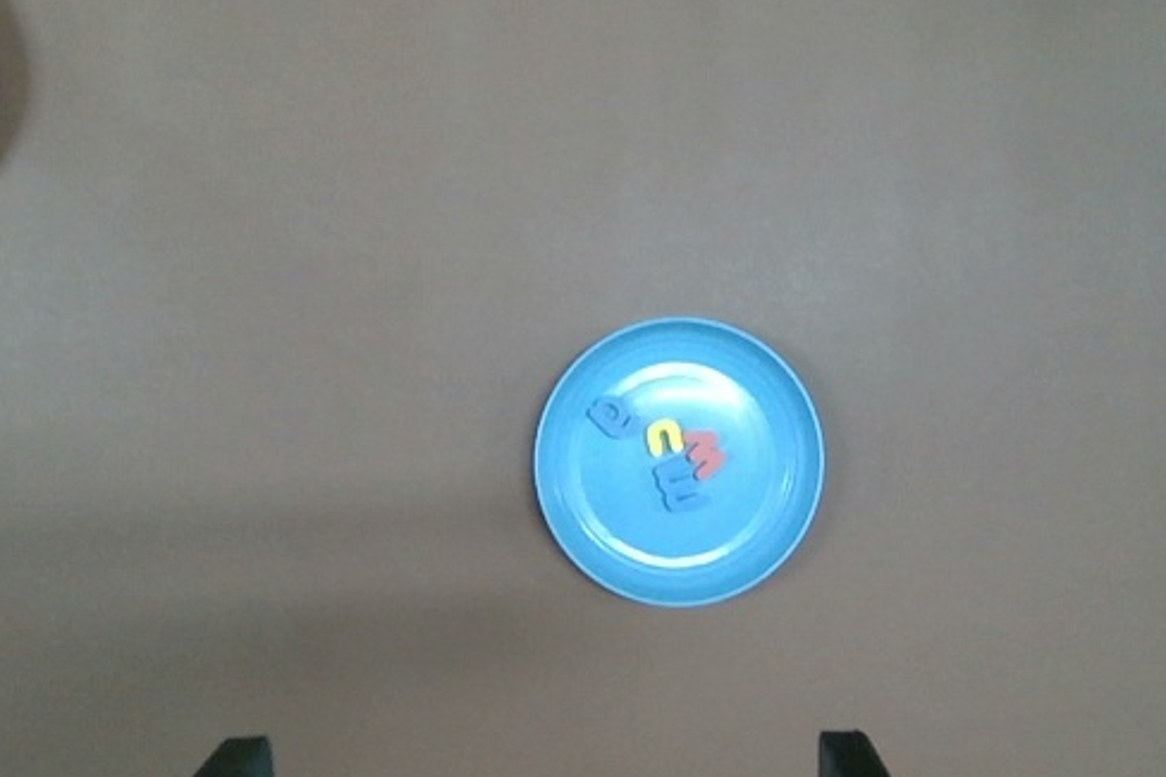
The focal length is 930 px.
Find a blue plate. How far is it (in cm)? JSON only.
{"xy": [682, 431], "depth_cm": 64.6}
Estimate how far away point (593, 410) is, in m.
0.645
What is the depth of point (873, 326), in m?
0.648
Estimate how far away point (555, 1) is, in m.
0.638
